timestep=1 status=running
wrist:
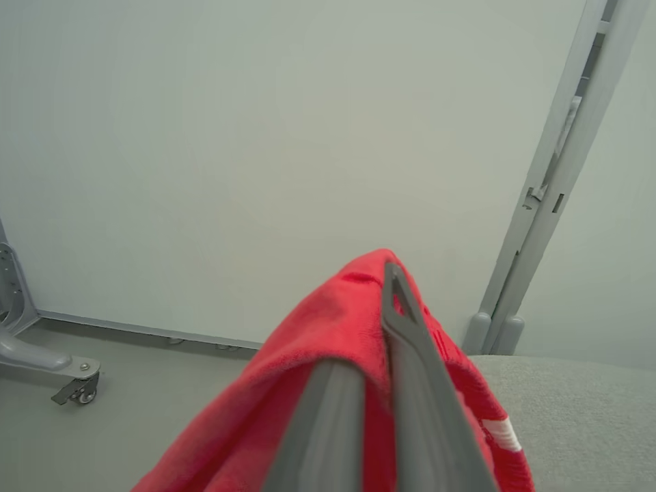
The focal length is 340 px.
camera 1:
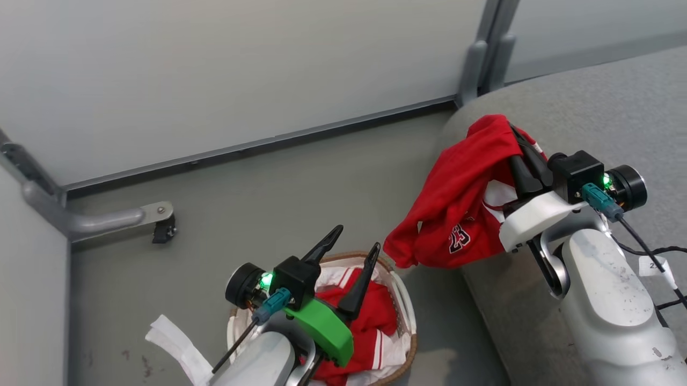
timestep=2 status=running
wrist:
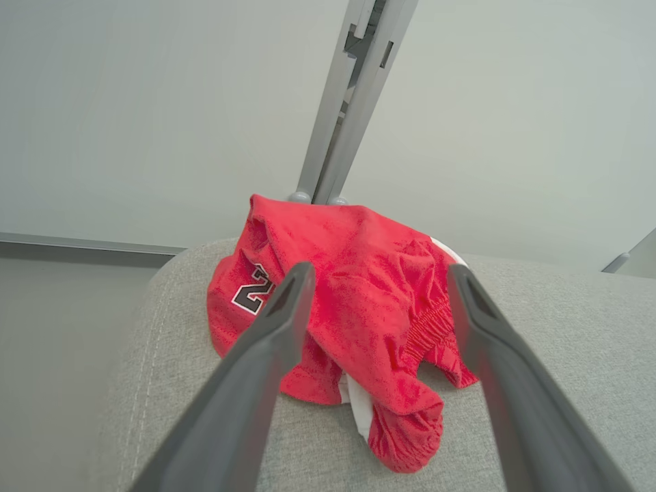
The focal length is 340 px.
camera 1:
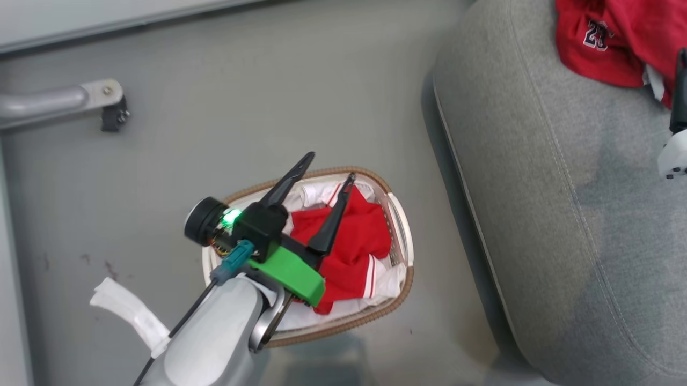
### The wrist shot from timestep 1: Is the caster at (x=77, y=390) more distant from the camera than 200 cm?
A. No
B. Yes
A

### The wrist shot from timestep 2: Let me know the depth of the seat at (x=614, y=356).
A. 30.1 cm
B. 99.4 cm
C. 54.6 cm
A

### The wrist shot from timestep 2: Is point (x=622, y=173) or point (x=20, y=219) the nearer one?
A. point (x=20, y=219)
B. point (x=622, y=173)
A

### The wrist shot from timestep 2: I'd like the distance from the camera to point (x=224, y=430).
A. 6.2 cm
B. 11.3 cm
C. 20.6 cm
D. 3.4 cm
A

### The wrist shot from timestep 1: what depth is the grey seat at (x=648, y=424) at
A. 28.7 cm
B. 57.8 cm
A

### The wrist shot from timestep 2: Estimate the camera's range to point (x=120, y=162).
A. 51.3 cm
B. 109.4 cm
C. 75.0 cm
A

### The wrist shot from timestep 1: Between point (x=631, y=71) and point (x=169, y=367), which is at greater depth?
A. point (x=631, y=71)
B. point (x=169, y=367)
B

